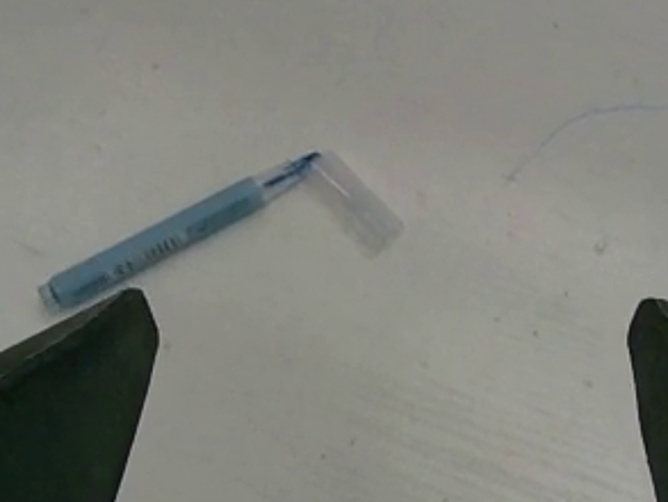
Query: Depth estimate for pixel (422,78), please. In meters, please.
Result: 0.333 m
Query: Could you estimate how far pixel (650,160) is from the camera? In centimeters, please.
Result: 31.1 cm
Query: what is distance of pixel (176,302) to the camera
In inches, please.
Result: 12.3 in
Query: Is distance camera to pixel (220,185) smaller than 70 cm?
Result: Yes
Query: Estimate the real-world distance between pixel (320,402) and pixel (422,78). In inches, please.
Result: 5.0 in
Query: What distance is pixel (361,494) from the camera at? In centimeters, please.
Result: 28.3 cm
